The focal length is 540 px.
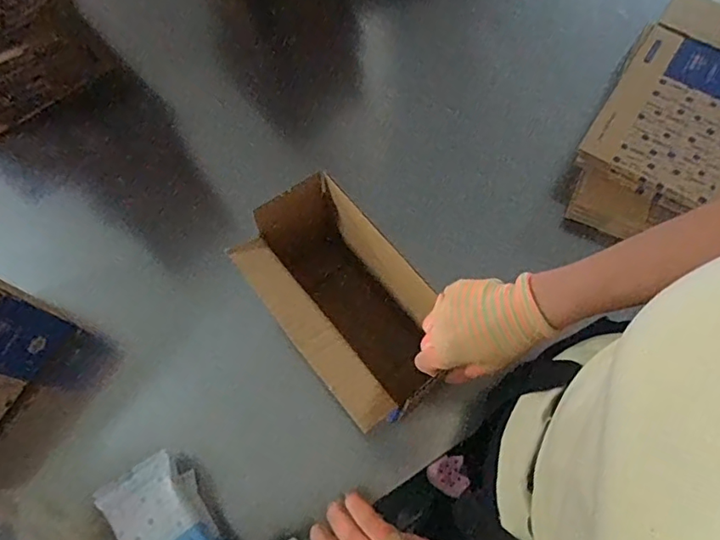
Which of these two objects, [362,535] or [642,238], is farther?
[362,535]

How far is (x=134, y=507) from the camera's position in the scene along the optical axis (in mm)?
564

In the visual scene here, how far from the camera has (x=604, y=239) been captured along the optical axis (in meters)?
0.724

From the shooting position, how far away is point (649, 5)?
0.997 meters

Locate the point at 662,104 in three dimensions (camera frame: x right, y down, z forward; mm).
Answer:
(388, -213, 690)

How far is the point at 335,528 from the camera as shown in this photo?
1.747 feet

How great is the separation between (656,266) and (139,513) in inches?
21.56

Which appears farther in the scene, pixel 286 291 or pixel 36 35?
pixel 36 35

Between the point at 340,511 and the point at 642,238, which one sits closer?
the point at 642,238

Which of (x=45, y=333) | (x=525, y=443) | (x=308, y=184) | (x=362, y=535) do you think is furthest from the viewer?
(x=45, y=333)

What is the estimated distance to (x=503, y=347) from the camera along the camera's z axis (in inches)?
18.27

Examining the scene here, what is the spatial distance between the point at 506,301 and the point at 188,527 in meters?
0.400

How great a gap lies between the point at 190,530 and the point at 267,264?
288 millimetres

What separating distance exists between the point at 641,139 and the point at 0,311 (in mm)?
776

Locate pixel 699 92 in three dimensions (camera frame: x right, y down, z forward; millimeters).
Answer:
(437, -228, 693)

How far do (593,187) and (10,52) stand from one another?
767mm

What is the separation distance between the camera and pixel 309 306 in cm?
55.3

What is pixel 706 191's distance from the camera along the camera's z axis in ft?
2.121

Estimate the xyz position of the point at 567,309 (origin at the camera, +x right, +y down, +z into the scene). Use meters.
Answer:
(0.172, 0.033, 0.446)

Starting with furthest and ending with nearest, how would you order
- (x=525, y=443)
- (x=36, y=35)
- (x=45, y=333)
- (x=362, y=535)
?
1. (x=36, y=35)
2. (x=45, y=333)
3. (x=362, y=535)
4. (x=525, y=443)

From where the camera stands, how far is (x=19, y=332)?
0.613m

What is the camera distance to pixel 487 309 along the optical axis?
46.8 centimetres

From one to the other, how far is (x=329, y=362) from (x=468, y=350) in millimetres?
141
